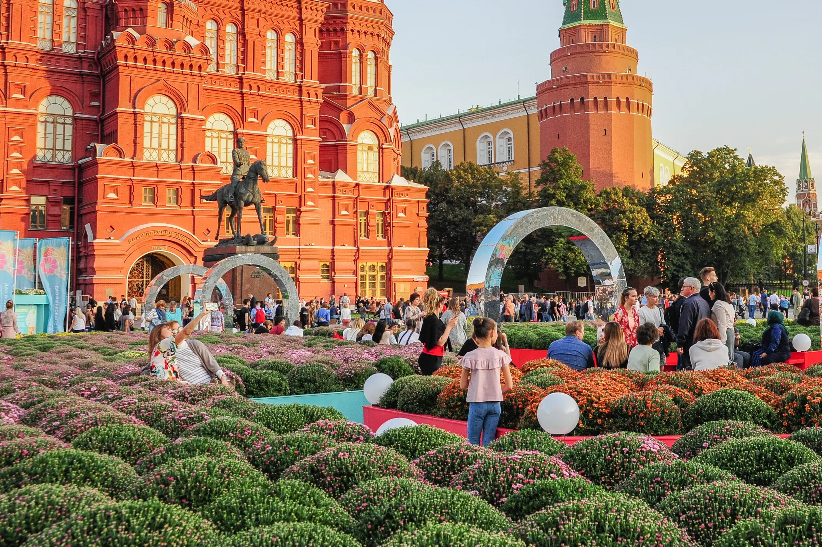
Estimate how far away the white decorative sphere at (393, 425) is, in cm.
708.2
